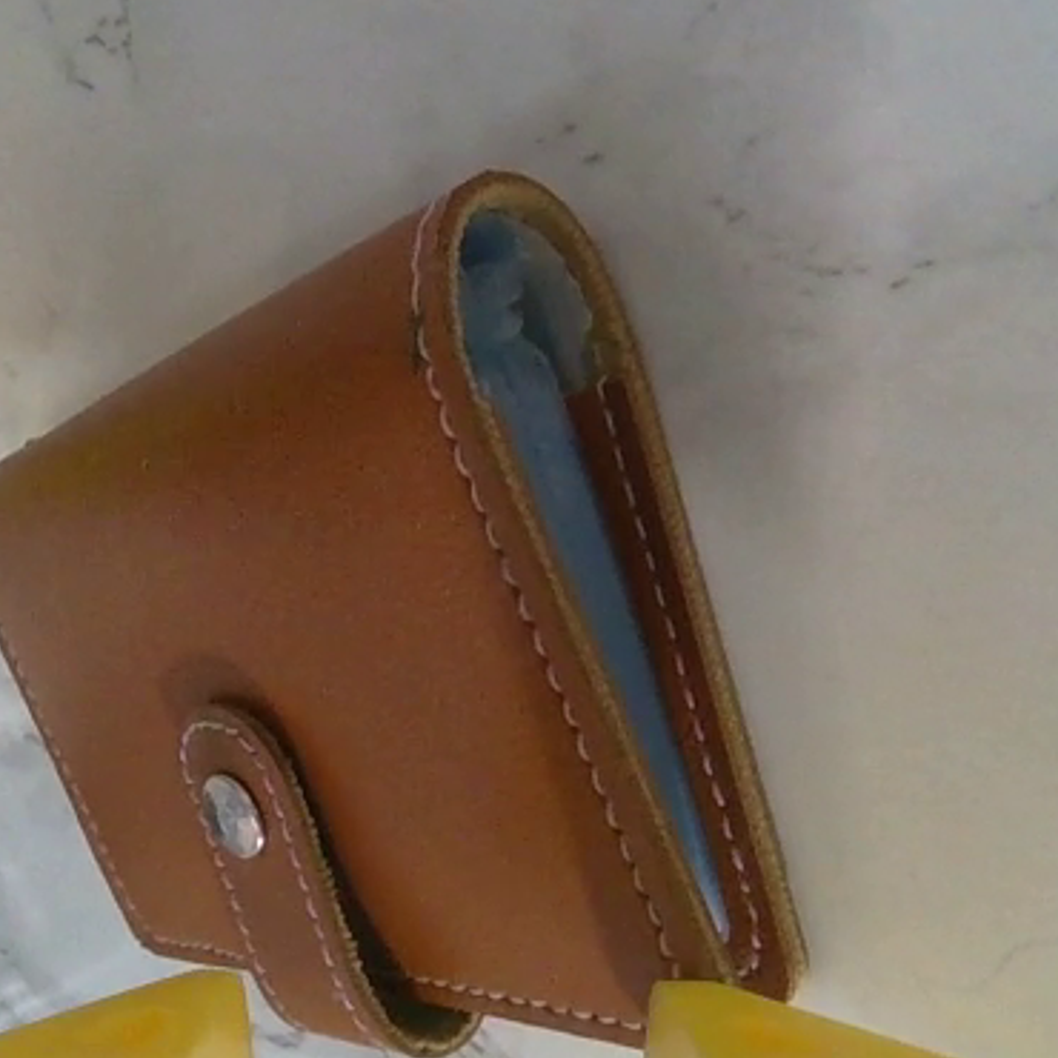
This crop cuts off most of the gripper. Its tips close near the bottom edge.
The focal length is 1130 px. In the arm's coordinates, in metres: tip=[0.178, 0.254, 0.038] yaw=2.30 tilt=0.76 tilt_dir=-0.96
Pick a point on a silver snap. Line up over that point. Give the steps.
Silver snap: pixel (230, 813)
Going straight down, the gripper lands at: (533, 971)
Offset right in the picture ≈ -0.038 m
Offset up in the picture ≈ 0.002 m
Picture right, in the arm's axes = (cos(yaw), sin(yaw)) = (cos(2.30), sin(2.30)) = (-0.666, 0.746)
Picture up, in the arm's axes = (-sin(yaw), cos(yaw)) = (-0.746, -0.666)
Move = offset right × picture right + offset up × picture up = -0.038 × (-0.666, 0.746) + 0.002 × (-0.746, -0.666) = (0.024, -0.030) m
Target = tip + move = (0.178, 0.254) + (0.024, -0.030) = (0.202, 0.224) m
Distance to move = √(0.024² + (-0.030)²) = 0.038 m
Lined up already (within 0.02 m)? 0.038 ≥ 0.02, so no
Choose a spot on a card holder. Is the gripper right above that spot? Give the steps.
Card holder: pixel (304, 621)
Going straight down, the gripper lands at: (533, 971)
Offset right in the picture ≈ -0.025 m
Offset up in the picture ≈ 0.028 m
Picture right, in the arm's axes = (cos(yaw), sin(yaw)) = (cos(2.30), sin(2.30)) = (-0.666, 0.746)
Picture up, in the arm's axes = (-sin(yaw), cos(yaw)) = (-0.746, -0.666)
Move = offset right × picture right + offset up × picture up = -0.025 × (-0.666, 0.746) + 0.028 × (-0.746, -0.666) = (-0.004, -0.037) m
Target = tip + move = (0.178, 0.254) + (-0.004, -0.037) = (0.174, 0.217) m
Distance to move = √((-0.004)² + (-0.037)²) = 0.037 m
Lined up (within 0.02 m)? 0.037 ≥ 0.02, so no
